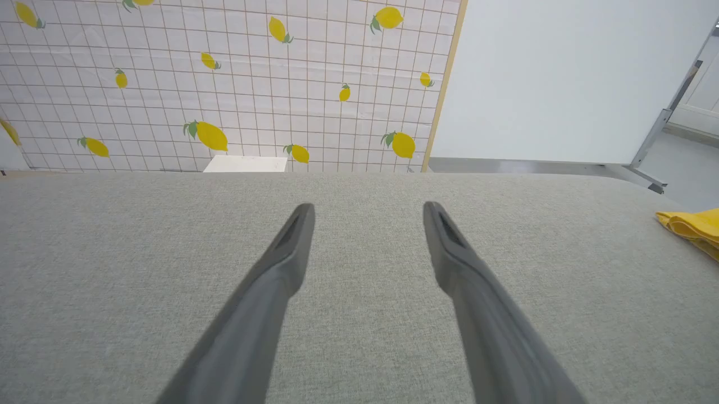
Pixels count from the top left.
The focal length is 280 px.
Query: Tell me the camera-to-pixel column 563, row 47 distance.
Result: 38.2 inches
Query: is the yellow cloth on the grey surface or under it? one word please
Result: on
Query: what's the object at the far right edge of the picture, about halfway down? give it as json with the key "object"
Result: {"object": "yellow cloth"}
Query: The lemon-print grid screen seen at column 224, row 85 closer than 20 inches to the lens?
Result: No
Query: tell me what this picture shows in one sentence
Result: a gripper's two blurry dark fingers reach over a mostly empty grey surface, with a lemon-patterned grid screen and a plain white panel behind it and something yellow at the right edge.
